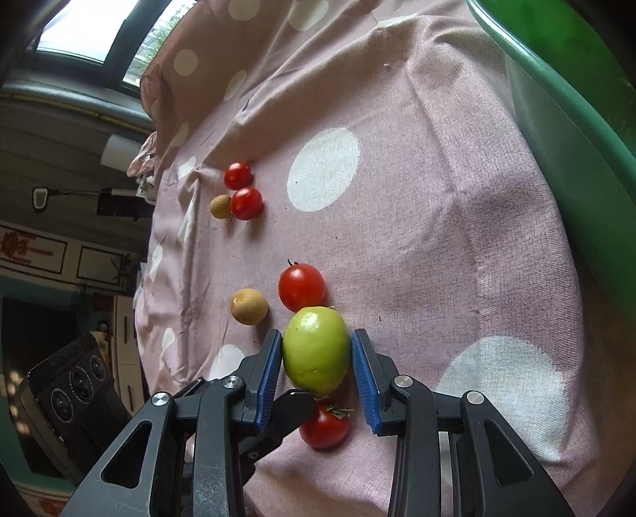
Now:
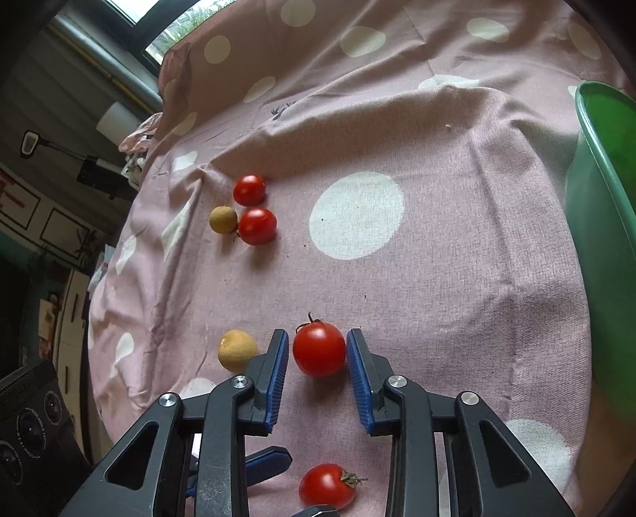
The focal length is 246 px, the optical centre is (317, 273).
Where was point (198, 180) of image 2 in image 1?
[196, 180]
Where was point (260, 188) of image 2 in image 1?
[245, 172]
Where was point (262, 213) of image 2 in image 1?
[247, 191]
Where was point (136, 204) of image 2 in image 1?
[155, 217]
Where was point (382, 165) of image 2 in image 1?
[337, 119]
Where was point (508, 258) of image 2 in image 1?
[448, 166]
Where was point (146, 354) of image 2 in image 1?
[179, 335]
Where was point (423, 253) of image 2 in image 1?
[378, 186]
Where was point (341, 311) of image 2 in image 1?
[319, 255]
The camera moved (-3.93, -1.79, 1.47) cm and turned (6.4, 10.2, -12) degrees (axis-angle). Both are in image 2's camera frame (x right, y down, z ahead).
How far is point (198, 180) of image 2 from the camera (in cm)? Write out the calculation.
Same point in image 1: (196, 180)
Lens distortion: too large to triangulate
Depth ≈ 21.9 cm
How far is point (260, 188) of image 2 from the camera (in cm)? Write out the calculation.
Same point in image 1: (245, 172)
Lens distortion: too large to triangulate
Depth ≈ 19.5 cm
